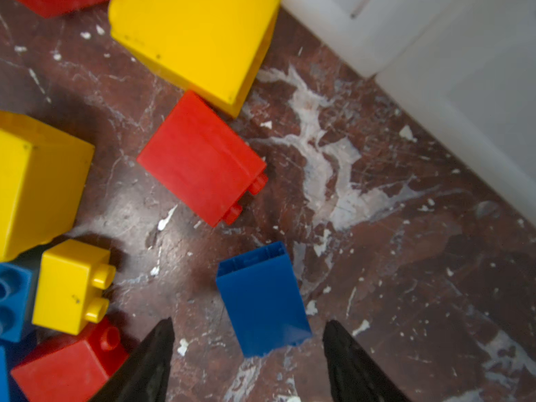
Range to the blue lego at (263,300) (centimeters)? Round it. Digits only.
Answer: 10
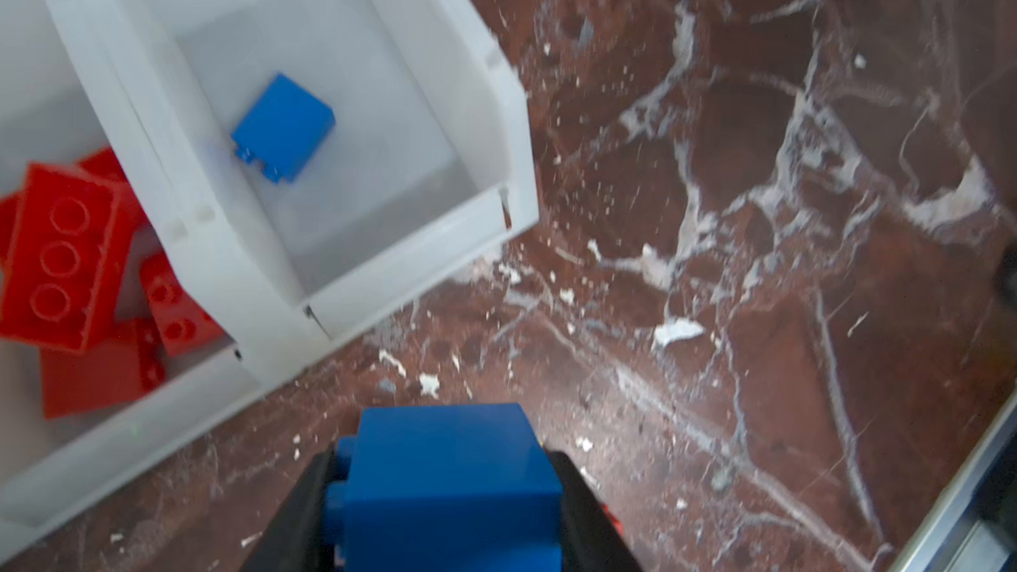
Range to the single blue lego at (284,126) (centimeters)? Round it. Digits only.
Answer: 21
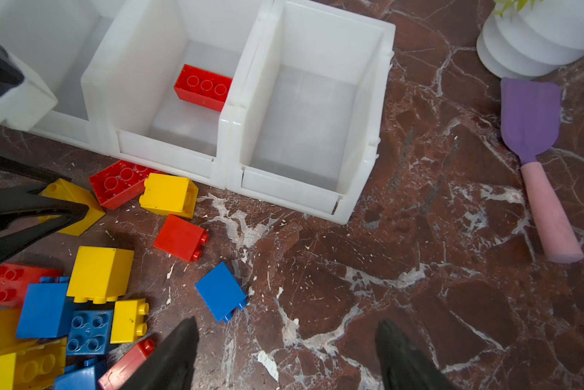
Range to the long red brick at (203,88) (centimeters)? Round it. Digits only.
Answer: 28
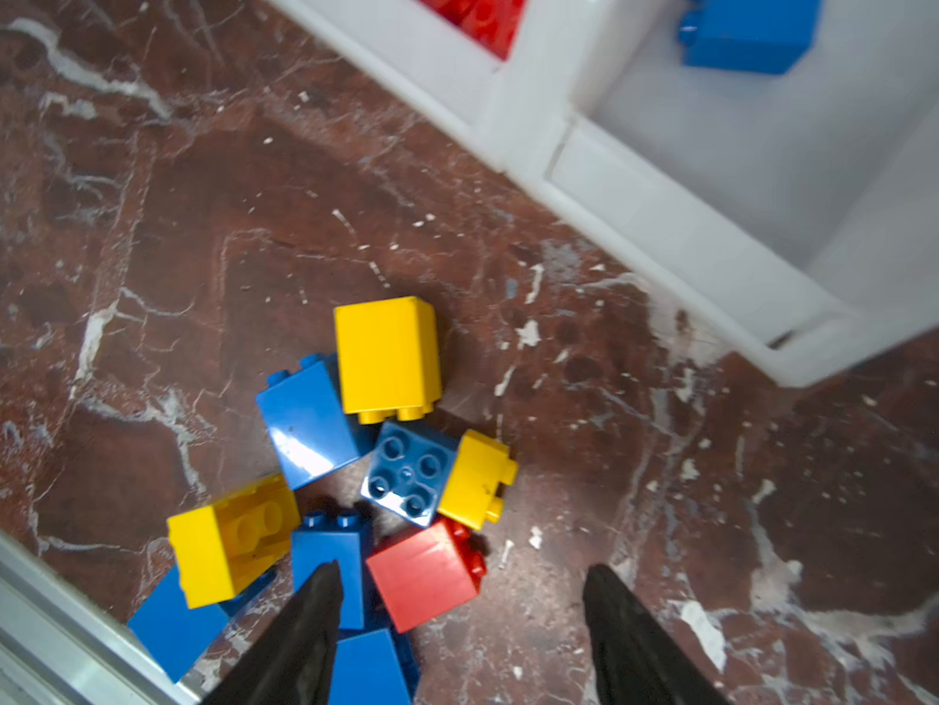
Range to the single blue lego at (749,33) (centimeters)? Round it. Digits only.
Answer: 14
